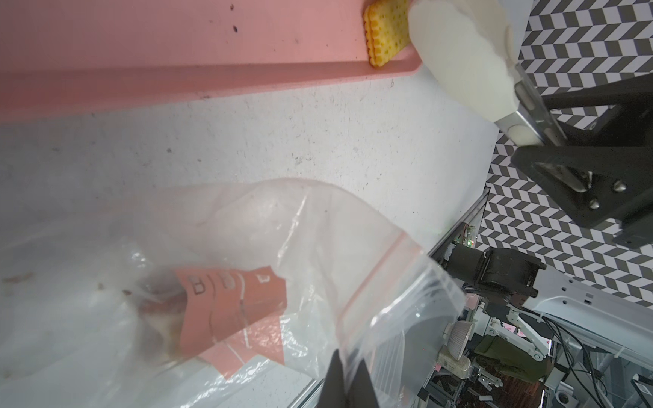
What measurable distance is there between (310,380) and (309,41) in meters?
0.272

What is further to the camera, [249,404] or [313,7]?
[249,404]

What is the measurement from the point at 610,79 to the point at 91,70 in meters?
0.779

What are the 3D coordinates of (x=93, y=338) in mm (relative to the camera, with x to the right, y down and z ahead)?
(-95, 52, 105)

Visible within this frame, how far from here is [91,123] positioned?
0.291 feet

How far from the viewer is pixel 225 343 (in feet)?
0.392

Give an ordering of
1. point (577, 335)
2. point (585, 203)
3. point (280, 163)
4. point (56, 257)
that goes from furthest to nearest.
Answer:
point (577, 335) → point (585, 203) → point (280, 163) → point (56, 257)

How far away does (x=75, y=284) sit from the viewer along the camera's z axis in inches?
3.81

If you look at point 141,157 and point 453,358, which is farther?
point 453,358

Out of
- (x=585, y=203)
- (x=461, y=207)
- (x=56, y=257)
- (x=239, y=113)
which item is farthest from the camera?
(x=461, y=207)

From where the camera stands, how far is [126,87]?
0.294 feet

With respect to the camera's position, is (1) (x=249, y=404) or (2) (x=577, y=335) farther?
(2) (x=577, y=335)

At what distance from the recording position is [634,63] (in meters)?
0.459

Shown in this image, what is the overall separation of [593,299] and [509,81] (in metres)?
0.378

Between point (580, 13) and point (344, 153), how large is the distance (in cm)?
63.9

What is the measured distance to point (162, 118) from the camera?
0.337 ft

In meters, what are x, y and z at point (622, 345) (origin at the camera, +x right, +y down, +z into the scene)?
(0.389, 0.173, 0.307)

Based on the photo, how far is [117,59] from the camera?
8.8cm

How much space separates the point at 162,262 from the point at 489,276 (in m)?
0.469

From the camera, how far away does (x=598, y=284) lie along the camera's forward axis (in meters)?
0.601

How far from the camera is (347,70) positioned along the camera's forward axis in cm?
16.3

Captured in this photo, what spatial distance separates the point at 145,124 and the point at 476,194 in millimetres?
676

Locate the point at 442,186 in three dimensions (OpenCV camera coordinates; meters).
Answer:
(0.187, -0.025, 0.398)
